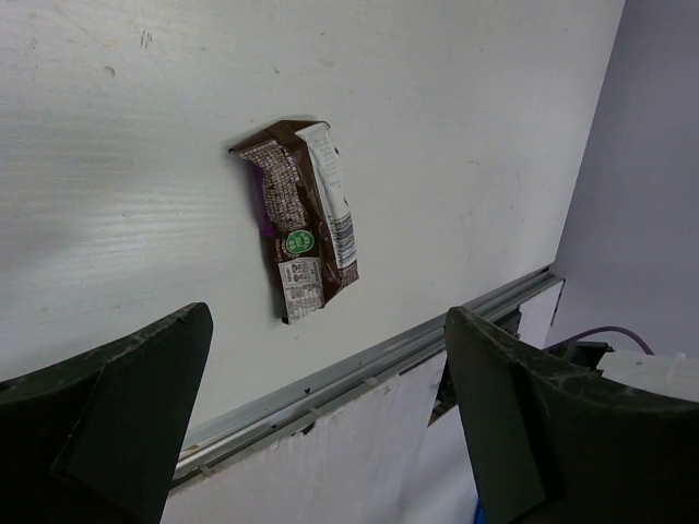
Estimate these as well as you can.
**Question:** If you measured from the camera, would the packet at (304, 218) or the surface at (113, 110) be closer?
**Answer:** Closer: the surface at (113, 110)

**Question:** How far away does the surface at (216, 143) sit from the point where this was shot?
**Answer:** 20.8 cm, roughly.

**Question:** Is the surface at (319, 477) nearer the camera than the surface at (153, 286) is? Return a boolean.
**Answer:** false

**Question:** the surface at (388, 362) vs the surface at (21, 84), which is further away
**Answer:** It would be the surface at (388, 362).

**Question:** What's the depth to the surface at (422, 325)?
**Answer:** Close to 42.5 cm.

